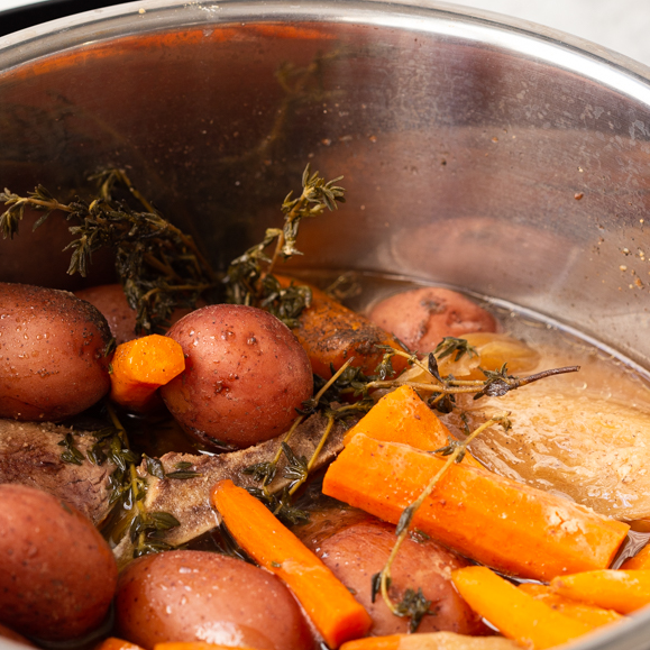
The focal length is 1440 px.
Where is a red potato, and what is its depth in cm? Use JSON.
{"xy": [210, 603], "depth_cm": 35.8}
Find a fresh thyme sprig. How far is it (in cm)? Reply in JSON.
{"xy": [129, 241], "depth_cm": 44.4}
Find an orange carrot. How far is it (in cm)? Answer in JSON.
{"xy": [476, 512], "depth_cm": 39.2}
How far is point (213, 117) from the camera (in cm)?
46.9
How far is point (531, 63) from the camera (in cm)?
44.4
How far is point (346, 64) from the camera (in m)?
0.460
